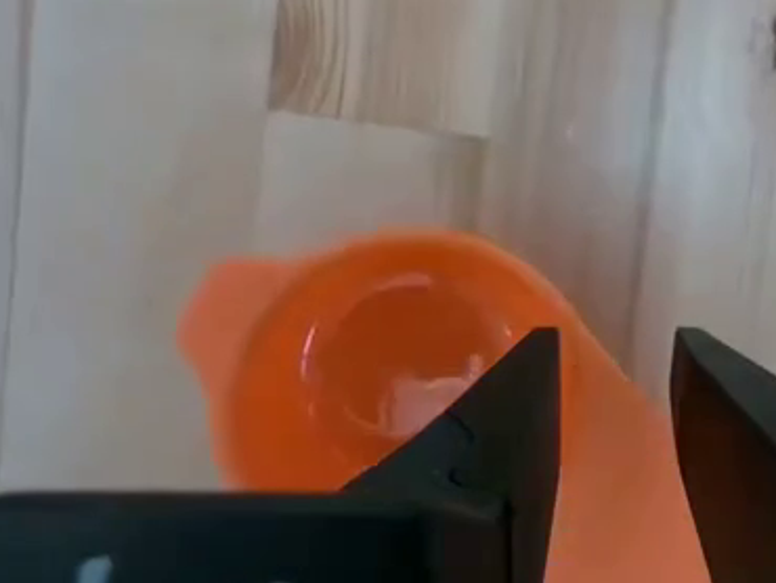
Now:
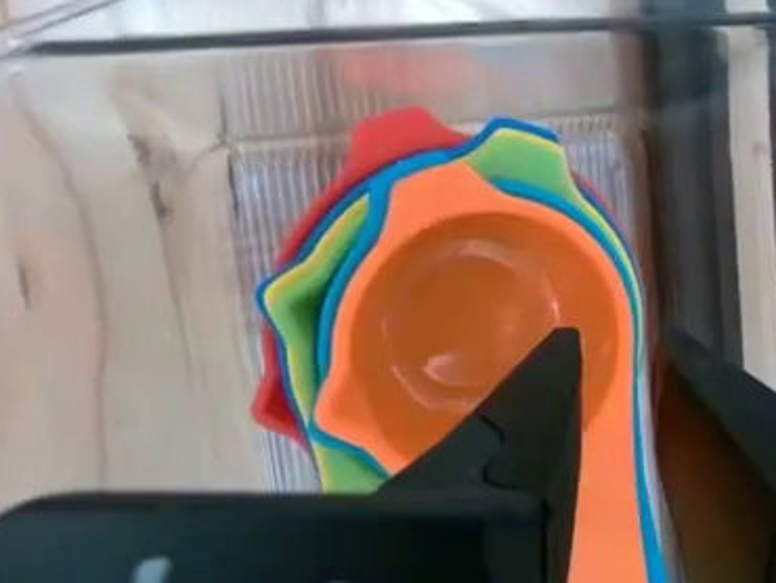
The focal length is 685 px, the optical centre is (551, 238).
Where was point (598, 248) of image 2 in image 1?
moved
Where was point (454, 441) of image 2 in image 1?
on the gripper
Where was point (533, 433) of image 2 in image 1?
on the gripper
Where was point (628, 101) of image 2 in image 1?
out of view
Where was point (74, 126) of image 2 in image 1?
out of view
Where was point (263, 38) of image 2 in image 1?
out of view
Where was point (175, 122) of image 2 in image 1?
out of view
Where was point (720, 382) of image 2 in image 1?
on the gripper
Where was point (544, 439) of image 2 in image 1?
on the gripper
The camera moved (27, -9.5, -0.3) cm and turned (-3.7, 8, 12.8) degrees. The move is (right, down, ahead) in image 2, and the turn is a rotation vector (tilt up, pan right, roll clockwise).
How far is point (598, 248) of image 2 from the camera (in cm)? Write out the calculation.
Same point in image 1: it moved, so can't triangulate
Depth by eye ≈ 14.1 cm
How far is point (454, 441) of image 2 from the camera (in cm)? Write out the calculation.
Same point in image 1: it moves with the camera, so can't triangulate
Depth by eye ≈ 6.8 cm
